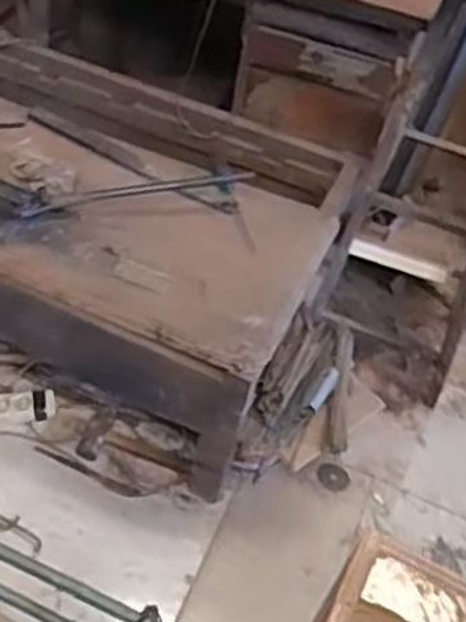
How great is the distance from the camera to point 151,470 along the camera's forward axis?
1.73m

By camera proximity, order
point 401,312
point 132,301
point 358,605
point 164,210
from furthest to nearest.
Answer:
point 401,312, point 164,210, point 132,301, point 358,605

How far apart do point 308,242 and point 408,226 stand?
27.30 inches

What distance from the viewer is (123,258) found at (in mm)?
1537

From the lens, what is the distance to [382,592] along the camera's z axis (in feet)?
2.11

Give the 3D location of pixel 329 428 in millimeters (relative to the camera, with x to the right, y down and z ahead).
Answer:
(182, 224, 1598)

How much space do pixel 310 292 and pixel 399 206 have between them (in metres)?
0.28

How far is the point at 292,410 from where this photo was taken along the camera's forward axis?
1.61 m

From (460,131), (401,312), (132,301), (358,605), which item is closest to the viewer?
(358,605)

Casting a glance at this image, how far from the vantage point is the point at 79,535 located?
1631mm

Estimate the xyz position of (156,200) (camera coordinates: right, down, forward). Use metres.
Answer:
(-0.155, -0.224, 1.616)

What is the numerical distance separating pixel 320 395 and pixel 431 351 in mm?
468

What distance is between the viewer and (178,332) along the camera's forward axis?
142.2 cm

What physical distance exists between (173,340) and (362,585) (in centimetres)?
82.3

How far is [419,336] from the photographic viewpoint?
2.22 metres

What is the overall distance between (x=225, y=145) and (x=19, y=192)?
61.7cm

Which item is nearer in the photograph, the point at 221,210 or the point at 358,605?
the point at 358,605

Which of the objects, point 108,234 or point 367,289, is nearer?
point 108,234

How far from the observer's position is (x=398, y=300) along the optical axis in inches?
89.95

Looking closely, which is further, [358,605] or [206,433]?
[206,433]

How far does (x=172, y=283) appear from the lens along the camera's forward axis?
1.48 metres

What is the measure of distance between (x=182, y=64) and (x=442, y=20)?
78.6 cm

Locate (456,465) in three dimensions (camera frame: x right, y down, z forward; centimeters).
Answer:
(49.9, 34.6, 190.9)
